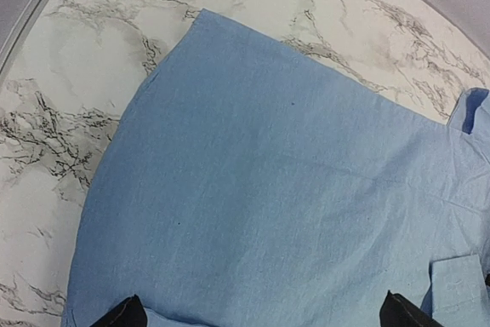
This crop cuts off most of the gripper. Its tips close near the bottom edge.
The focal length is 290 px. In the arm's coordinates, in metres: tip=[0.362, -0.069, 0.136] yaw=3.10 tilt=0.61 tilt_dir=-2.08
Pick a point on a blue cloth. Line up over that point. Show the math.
Blue cloth: at (267, 195)
Spot straight below the gripper: (215, 253)
Error right in the picture ≈ 0.043 m
Error up in the picture ≈ 0.044 m
Picture right, in the arm's axes = (cos(yaw), sin(yaw)) = (cos(3.10), sin(3.10)) = (-0.999, 0.042)
Picture up, in the arm's axes = (-sin(yaw), cos(yaw)) = (-0.042, -0.999)
Move = error right · picture right + error up · picture up = 0.043 · (-0.999, 0.042) + 0.044 · (-0.042, -0.999) = (-0.045, -0.042) m
Target = tip + move = (0.362, -0.069) + (-0.045, -0.042) = (0.317, -0.111) m
Length of the move = √((-0.045)² + (-0.042)²) = 0.062 m
Already lined up (within 0.02 m)? 0.062 ≥ 0.02, so no
